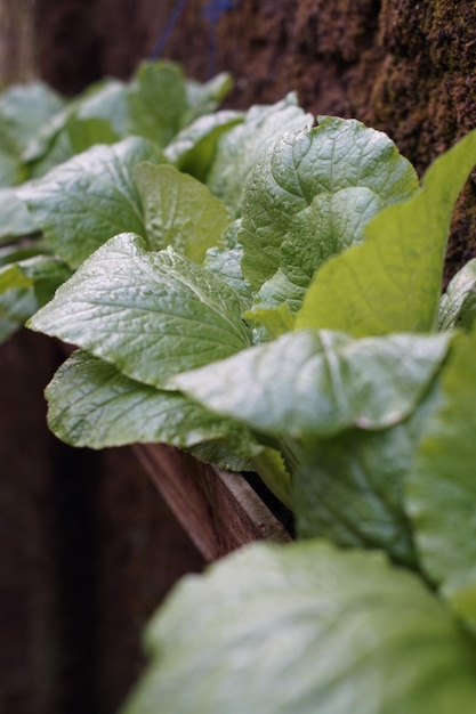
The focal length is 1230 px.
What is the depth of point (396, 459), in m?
0.702
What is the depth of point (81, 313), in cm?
81.7
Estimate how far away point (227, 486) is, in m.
0.870
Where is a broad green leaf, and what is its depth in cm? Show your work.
Location: (319, 382)
Endpoints: (172, 387), (440, 366)
Apparent span = sqrt((440 - 172)^2 + (387 - 366)^2) = 269 px
Actual span ≈ 15.0 cm
Depth = focal length * actual span / apparent span = 1230 * 15.0 / 269 = 68.6 cm
